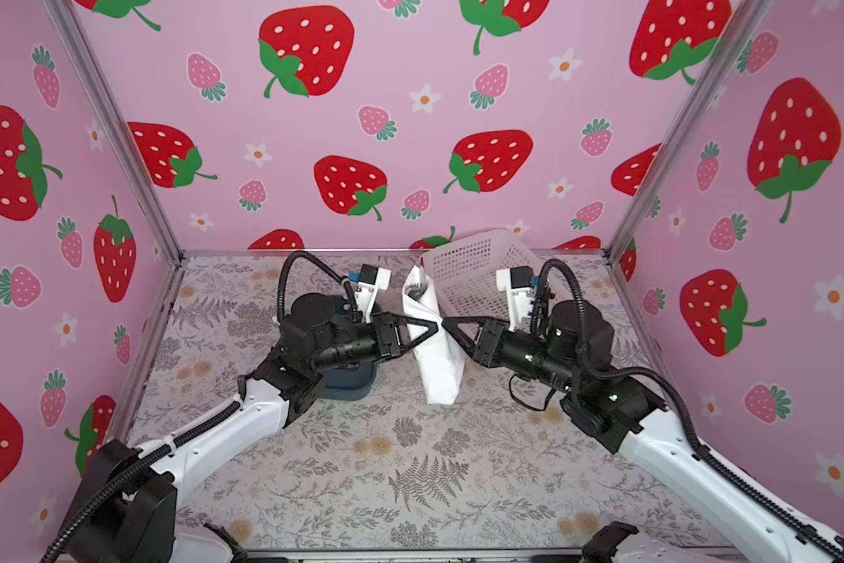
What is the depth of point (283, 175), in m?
1.106
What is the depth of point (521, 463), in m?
0.886
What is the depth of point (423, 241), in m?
1.267
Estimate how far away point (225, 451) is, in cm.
51.4
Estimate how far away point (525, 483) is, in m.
0.862
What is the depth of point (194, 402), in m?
0.966
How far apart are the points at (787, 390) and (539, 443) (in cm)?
40.4
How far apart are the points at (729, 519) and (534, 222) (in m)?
0.880
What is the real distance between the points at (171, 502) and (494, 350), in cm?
41.5
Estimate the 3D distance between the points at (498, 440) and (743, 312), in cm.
50.2
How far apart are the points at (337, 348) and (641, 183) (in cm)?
90.2
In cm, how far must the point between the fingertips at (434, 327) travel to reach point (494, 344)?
11.2
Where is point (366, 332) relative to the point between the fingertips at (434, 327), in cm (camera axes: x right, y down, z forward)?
-10.4, 0.4, -4.2
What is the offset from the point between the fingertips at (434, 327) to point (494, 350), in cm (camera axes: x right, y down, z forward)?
6.7, 2.5, -8.7
